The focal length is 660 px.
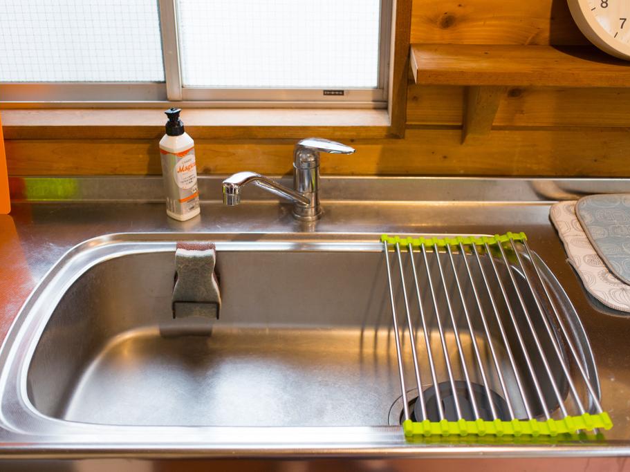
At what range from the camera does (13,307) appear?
104 centimetres

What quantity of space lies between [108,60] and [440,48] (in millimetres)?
691

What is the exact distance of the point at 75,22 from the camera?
1358 mm

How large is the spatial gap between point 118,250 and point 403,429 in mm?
667

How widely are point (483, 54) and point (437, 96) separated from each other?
14cm

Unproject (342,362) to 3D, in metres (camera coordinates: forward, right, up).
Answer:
(1.25, 0.05, -0.24)

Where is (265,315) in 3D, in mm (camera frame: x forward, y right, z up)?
(1294, -96, -155)

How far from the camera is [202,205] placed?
4.52ft

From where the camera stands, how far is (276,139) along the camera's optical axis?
1.34 metres

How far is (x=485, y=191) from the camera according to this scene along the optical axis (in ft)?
4.51

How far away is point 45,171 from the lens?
137cm

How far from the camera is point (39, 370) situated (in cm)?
100

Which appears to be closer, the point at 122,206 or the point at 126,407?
the point at 126,407

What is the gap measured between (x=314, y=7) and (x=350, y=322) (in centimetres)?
64

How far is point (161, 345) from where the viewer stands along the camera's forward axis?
1.28 meters

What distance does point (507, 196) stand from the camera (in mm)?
1376

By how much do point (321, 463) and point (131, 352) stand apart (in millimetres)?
603

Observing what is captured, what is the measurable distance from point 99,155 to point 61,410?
1.75 ft

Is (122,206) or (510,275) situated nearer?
(510,275)

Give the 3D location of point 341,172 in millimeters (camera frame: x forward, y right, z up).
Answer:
(1379, 54, 132)
